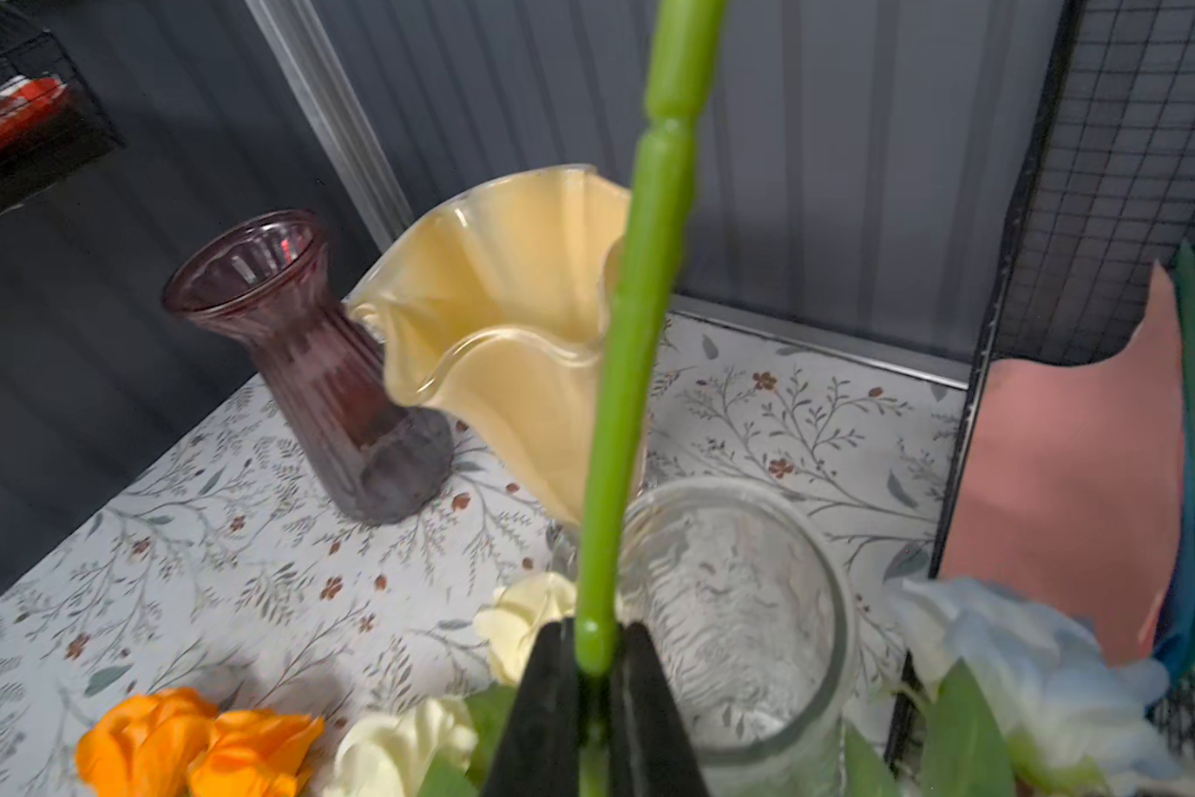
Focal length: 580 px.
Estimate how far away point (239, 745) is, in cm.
30.8
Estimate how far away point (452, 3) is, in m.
0.506
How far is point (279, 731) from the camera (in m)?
0.321
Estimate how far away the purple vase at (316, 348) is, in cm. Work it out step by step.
Actual span ~ 22.2 cm
Opposite edges: (219, 237), (439, 490)
Span in the image = sqrt((439 - 219)**2 + (490 - 237)**2) = 335 px
Depth = focal length * actual span / span in the image = 580 * 22.2 / 335 = 38.4 cm
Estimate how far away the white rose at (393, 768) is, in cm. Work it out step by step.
Actual span ~ 4.5 cm
Opposite edges: (348, 731), (419, 789)
Span in the image = sqrt((419 - 348)**2 + (789 - 731)**2) = 92 px
Depth = focal length * actual span / span in the image = 580 * 4.5 / 92 = 28.4 cm
